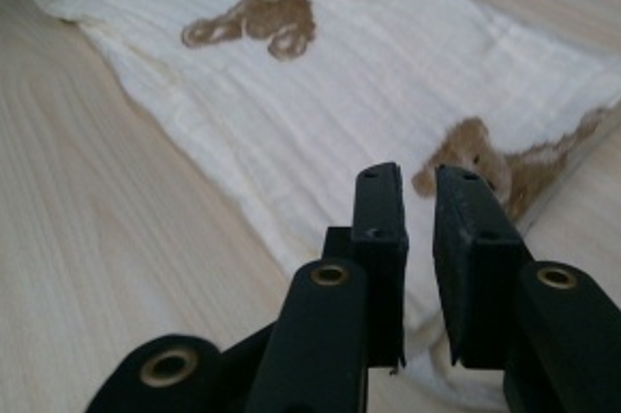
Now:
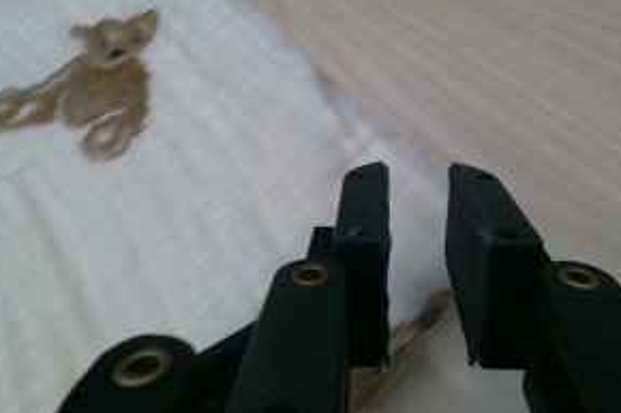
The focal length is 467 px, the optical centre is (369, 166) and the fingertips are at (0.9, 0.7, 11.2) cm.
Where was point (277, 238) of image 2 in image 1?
[444, 95]
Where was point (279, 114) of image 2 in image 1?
[430, 13]
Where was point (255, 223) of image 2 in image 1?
[424, 88]
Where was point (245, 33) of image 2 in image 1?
out of view
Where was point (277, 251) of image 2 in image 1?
[447, 104]
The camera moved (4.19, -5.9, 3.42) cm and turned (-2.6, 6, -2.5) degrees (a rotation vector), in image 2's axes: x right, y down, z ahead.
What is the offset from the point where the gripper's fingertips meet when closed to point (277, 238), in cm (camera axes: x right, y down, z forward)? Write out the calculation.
Same point in image 1: (444, 95)
Lens distortion: small
Without the rotation = (444, 95) rotated by (2.6, -6, 2.5) degrees = (398, 76)
Shift in y = 76 - 238 = -162 px
Pixels from centre = 76 - 166 = -90 px
Depth = (focal length * move down - pixels from centre * move ahead) / shift = (467 * (-5.9) - (-90) * 3.42) / (-162) = (-2755.3 - (-307.8)) / (-162) = -2447.5 / (-162) = 15.1 cm
Right of the camera = (x - centre x) * depth / focal length = (277 - 369) * 15.1 / 467 = -3.0 cm
Down from the camera = (y - centre y) * depth / focal length = (238 - 166) * 15.1 / 467 = 2.3 cm
From the fingertips = (right, down, depth) - fingertips = (-3.0, 2.3, 15.1) - (0.9, 0.7, 11.2) = (-3.9, 1.6, 3.9) cm
Is that point where the fingertips would close? no
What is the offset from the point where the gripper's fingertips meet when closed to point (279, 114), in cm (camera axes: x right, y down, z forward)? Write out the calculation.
Same point in image 1: (430, 13)
Lens distortion: small
Without the rotation = (430, 13) rotated by (2.6, -6, 2.5) degrees = (388, -8)
Shift in y = -8 - 114 = -122 px
Pixels from centre = -8 - 166 = -174 px
Depth = (focal length * move down - pixels from centre * move ahead) / shift = (467 * (-5.9) - (-174) * 3.42) / (-122) = (-2755.3 - (-595.08)) / (-122) = -2160.22 / (-122) = 17.7 cm
Right of the camera = (x - centre x) * depth / focal length = (279 - 369) * 17.7 / 467 = -3.4 cm
Down from the camera = (y - centre y) * depth / focal length = (114 - 166) * 17.7 / 467 = -2.0 cm
From the fingertips = (right, down, depth) - fingertips = (-3.4, -2.0, 17.7) - (0.9, 0.7, 11.2) = (-4.3, -2.7, 6.5) cm
Is that point where the fingertips would close? no
